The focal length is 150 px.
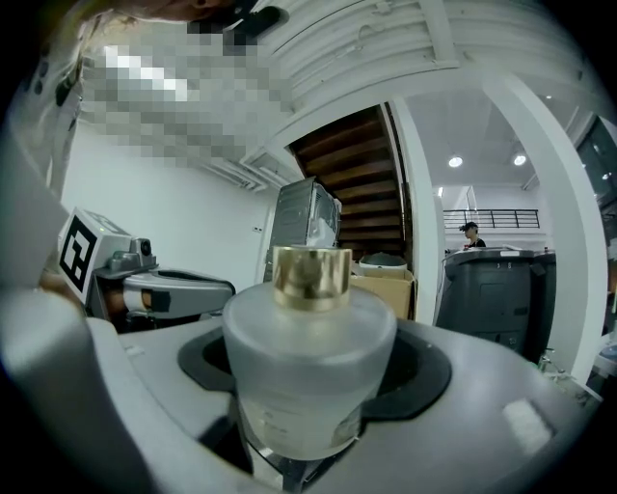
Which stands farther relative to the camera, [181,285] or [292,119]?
[292,119]

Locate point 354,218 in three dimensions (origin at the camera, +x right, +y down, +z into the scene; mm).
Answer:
(723, -443, 2367)

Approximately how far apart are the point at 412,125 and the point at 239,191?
279.5 cm

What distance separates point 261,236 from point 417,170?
9.391 ft

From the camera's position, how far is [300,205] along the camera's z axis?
1.293 meters

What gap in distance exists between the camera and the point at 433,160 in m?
2.413

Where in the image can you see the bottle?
(309, 357)

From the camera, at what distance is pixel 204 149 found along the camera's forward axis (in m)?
1.640

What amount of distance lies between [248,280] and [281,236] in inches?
74.01

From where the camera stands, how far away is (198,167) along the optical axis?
6.304 ft

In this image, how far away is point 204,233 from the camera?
2.100 m

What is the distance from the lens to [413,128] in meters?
0.746

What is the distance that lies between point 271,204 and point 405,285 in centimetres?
315.0

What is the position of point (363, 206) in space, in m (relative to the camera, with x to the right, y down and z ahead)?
(0.781, -0.562, 2.052)

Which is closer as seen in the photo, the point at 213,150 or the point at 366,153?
the point at 366,153

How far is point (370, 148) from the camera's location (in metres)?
1.417

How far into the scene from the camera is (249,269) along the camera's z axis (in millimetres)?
2780

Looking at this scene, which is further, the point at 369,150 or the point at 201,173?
the point at 201,173
